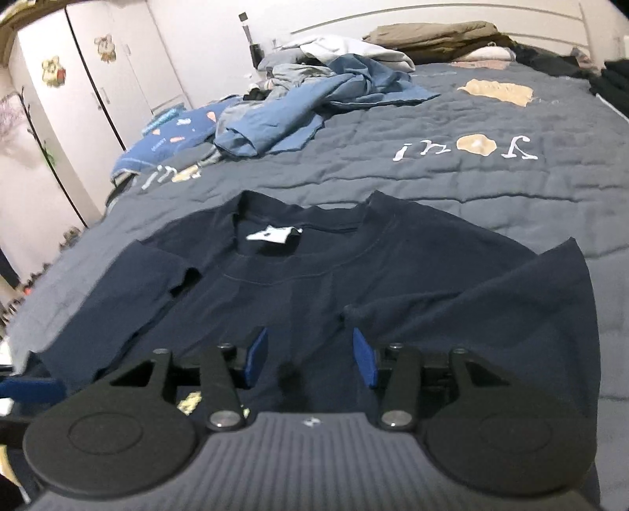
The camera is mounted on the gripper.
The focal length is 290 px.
Looking through the camera, point x=260, y=439 is about 0.05m away.
The camera is separated from point x=454, y=111 by 0.44m.
The camera is separated from point x=158, y=292 by 0.26m.
Point x=188, y=282 sits 0.26m from the camera.
